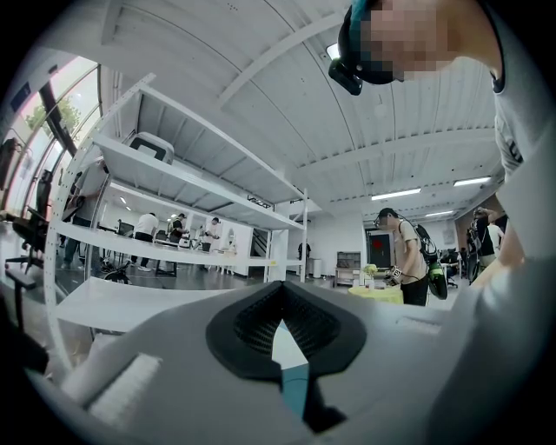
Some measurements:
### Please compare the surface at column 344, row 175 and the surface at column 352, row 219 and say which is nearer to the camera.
The surface at column 344, row 175

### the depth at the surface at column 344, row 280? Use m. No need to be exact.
Roughly 3.8 m

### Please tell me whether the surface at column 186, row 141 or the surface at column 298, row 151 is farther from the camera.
The surface at column 298, row 151

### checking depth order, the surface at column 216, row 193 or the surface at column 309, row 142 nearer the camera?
The surface at column 216, row 193

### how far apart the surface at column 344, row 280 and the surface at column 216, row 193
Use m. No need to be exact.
Roughly 4.5 m

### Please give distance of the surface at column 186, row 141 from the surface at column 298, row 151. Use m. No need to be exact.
Roughly 1.8 m

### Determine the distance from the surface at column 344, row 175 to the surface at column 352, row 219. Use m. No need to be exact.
Roughly 2.3 m

